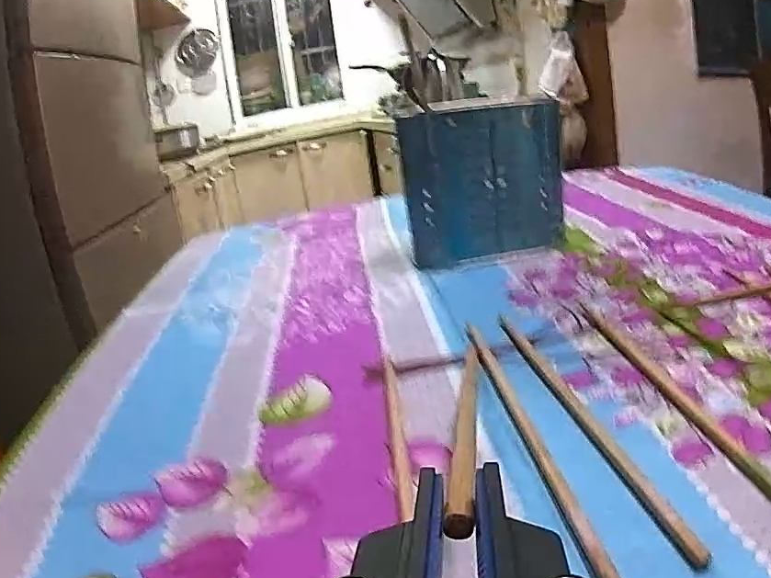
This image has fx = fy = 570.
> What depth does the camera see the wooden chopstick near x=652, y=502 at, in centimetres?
It's about 21.0 centimetres away.
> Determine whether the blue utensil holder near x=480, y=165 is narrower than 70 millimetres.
Nope
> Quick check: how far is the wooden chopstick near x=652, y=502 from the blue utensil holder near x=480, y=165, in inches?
The distance is about 13.5 inches.
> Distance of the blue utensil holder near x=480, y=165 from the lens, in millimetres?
It's about 472 millimetres away.
